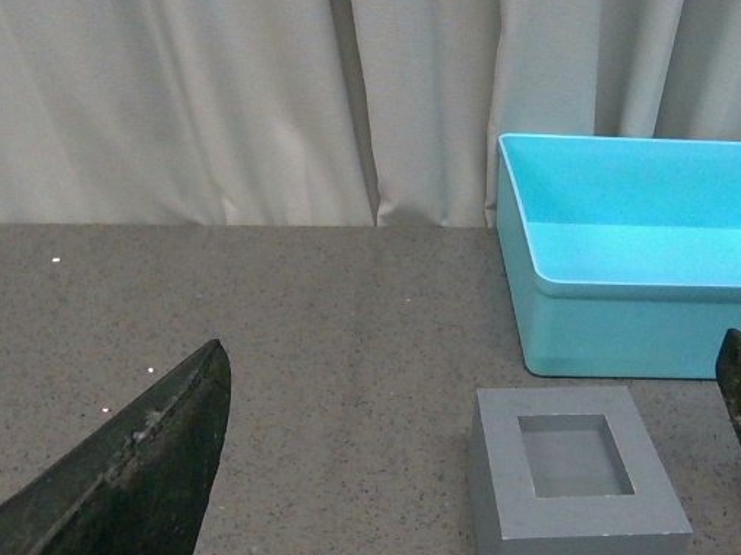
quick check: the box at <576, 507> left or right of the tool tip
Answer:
right
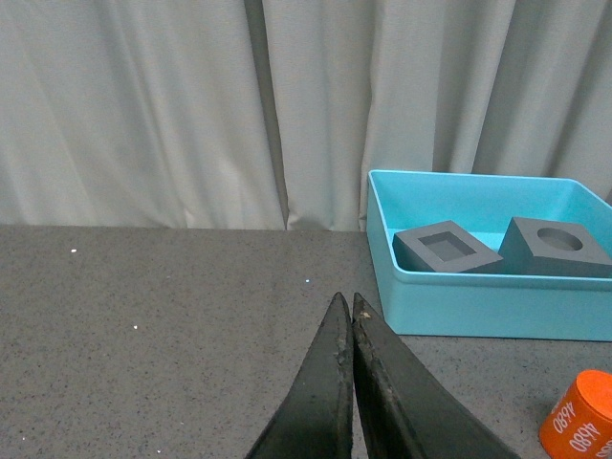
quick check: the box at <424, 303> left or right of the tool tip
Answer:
right
